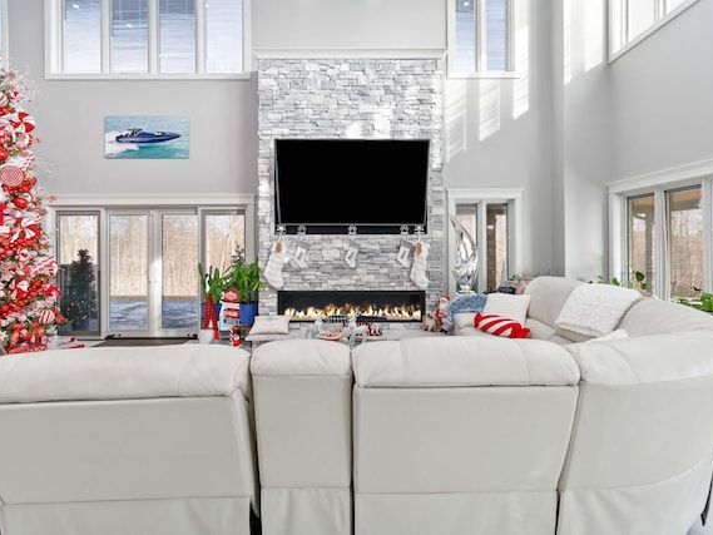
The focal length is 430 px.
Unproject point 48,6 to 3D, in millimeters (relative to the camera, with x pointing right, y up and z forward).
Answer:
(-4288, 3624, 5923)

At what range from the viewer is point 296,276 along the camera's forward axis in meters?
5.76

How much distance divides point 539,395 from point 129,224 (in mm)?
6159

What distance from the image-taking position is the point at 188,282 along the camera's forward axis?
615 centimetres

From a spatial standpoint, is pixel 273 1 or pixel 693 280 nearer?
pixel 693 280

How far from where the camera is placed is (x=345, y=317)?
210 inches

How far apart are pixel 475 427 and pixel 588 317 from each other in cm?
244

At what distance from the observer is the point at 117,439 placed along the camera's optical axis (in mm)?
1360

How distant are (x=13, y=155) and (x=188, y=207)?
2081mm

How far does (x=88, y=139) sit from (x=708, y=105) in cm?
731

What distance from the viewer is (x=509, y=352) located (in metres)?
1.39

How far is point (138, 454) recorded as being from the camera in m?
1.39

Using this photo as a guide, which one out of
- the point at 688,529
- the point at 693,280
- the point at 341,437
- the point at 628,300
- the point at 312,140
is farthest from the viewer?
the point at 312,140

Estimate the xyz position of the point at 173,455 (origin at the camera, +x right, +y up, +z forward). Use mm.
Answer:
(-602, -618, 1407)

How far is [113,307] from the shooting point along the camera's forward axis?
6.10 metres

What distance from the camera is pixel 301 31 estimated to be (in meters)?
5.84

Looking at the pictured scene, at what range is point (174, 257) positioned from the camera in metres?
6.13

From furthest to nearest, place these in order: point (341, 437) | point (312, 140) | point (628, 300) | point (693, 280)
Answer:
point (312, 140)
point (693, 280)
point (628, 300)
point (341, 437)

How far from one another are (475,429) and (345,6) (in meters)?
6.02

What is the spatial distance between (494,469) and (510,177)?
210 inches

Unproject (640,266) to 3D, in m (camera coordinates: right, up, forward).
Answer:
(3.55, 0.02, 5.43)

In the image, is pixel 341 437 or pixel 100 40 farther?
pixel 100 40

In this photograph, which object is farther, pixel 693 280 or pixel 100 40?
pixel 100 40
